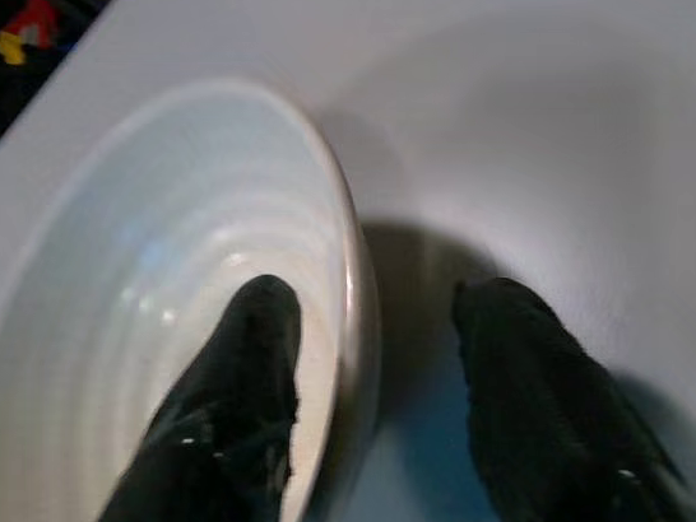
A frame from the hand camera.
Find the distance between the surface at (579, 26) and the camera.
Around 14.8 cm.
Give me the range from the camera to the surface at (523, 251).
Its depth is about 13.7 cm.
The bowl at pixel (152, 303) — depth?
I'd say 18.6 cm.
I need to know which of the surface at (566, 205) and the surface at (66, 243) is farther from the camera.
Farther: the surface at (66, 243)
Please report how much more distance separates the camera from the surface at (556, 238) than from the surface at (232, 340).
Around 5.5 cm deeper.
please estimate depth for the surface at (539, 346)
I'd say 7.2 cm.
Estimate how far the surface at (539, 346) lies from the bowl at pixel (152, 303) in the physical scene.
Around 15.0 cm, point to point.
